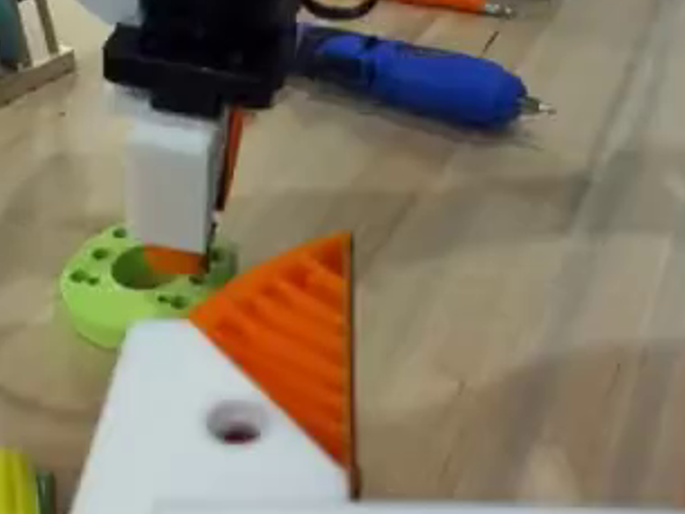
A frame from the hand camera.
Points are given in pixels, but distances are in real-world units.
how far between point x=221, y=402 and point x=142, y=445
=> 17mm
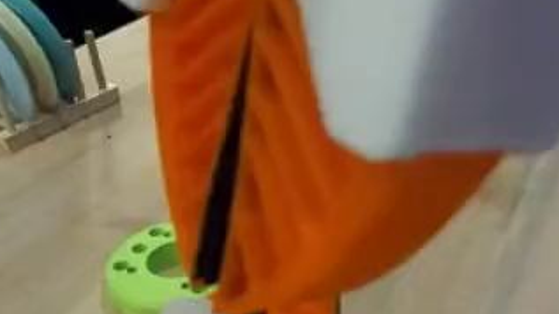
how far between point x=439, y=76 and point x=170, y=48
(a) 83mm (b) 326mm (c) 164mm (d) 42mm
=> a
